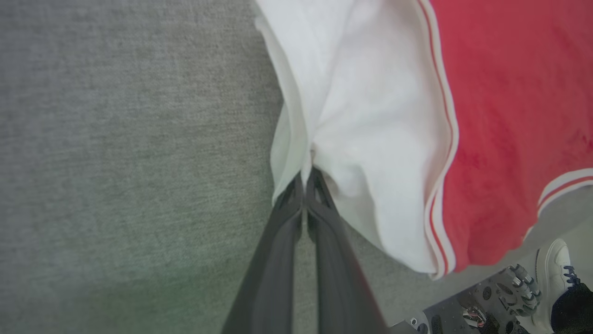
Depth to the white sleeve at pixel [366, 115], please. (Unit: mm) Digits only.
104
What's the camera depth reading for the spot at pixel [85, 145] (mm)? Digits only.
78
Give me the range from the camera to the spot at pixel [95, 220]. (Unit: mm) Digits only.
81
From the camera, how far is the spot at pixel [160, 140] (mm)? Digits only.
85
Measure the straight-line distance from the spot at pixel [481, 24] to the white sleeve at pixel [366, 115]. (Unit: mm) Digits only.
90
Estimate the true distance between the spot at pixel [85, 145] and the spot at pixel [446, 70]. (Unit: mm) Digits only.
162
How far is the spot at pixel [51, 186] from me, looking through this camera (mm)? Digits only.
76
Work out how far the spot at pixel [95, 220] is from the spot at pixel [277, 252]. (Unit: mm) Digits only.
71
